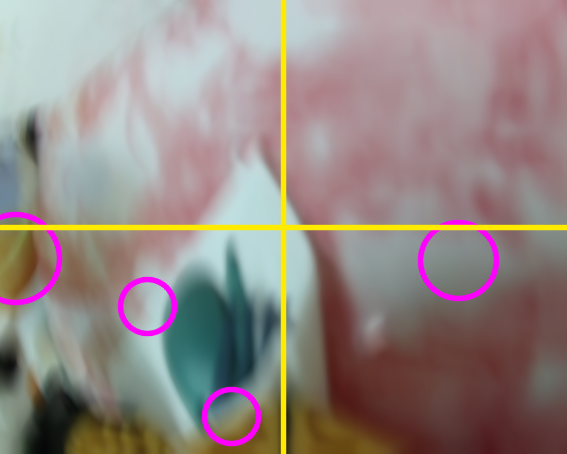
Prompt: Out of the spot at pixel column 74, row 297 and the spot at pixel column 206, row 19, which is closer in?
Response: the spot at pixel column 206, row 19

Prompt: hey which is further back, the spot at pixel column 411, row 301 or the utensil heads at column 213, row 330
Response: the utensil heads at column 213, row 330

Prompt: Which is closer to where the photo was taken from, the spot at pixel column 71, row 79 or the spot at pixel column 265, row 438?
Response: the spot at pixel column 265, row 438

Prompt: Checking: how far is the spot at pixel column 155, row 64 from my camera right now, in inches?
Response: about 5.4 inches

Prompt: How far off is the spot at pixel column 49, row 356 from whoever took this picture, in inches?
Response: about 21.7 inches

